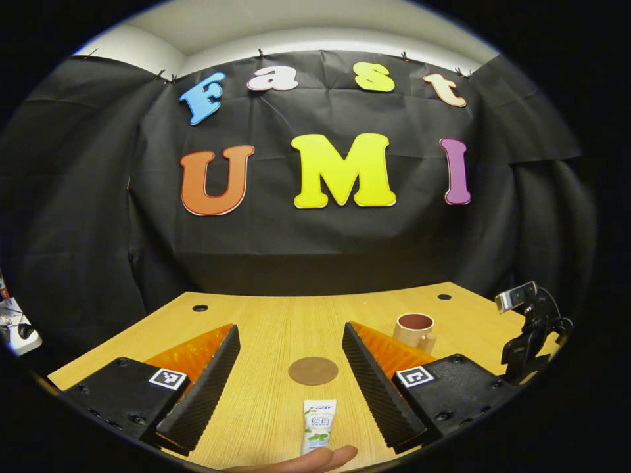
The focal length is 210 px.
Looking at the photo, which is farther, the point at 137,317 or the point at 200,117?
the point at 200,117

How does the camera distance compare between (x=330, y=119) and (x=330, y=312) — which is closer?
(x=330, y=312)

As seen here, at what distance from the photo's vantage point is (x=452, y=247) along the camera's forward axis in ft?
2.364

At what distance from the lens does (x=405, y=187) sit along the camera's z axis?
675 mm

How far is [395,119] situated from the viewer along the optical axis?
65.1cm

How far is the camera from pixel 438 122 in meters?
0.616

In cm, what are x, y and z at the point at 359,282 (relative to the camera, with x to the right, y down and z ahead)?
(16.0, 18.4, 71.5)

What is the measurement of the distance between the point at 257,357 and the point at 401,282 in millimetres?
594

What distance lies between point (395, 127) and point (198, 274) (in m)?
0.963

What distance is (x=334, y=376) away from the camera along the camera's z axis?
28.0 centimetres

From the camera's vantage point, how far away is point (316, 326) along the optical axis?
0.465 m

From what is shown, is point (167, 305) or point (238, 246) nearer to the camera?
point (167, 305)

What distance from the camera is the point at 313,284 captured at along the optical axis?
704 mm

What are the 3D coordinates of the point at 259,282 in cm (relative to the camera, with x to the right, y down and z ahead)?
(-18.9, 18.2, 68.8)

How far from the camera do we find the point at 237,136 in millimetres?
661

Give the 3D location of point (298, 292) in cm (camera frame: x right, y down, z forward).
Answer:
(-5.6, 21.9, 70.5)

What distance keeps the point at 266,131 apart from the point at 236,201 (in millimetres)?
320

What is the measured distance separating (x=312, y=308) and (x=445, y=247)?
57.6cm

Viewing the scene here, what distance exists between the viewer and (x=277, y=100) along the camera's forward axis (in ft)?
2.140

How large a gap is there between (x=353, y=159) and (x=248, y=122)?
42.7cm

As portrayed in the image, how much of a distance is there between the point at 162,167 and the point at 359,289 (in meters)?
0.887
